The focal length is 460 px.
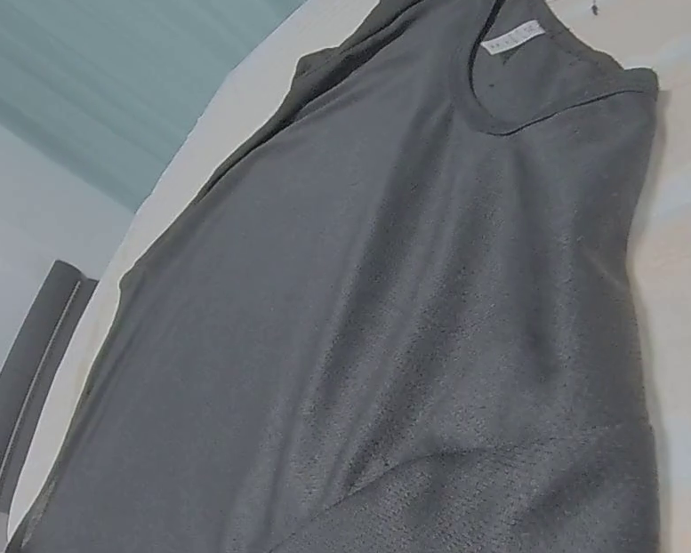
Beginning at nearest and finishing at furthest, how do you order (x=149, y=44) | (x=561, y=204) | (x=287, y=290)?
(x=561, y=204)
(x=287, y=290)
(x=149, y=44)

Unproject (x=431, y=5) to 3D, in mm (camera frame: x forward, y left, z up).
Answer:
(372, -65, 237)

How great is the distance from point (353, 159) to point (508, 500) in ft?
0.78

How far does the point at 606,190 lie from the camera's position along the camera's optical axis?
0.427 feet

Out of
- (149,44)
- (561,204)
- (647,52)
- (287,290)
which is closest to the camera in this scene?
(561,204)

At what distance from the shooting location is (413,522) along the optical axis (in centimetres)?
11.2

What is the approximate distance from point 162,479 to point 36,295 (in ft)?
8.29

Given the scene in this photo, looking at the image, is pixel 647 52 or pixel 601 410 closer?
pixel 601 410

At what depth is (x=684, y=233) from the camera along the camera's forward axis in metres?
0.11

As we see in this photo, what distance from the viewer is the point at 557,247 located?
124 mm

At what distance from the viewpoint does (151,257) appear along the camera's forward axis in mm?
619

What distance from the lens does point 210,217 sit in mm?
483

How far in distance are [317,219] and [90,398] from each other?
1.305 feet

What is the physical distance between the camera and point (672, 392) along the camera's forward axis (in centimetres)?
8.9

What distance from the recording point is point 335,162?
1.023 feet

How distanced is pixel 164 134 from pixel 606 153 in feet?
7.89

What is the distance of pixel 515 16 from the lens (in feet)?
0.82

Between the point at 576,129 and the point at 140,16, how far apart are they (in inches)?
82.18

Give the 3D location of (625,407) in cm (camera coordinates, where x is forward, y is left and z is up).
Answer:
(8.7, -6.2, -2.9)

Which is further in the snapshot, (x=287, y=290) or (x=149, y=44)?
(x=149, y=44)

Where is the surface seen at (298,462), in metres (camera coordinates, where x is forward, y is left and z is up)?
(0.167, 0.020, -0.069)

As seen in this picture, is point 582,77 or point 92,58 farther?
point 92,58

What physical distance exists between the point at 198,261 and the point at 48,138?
2.57 m
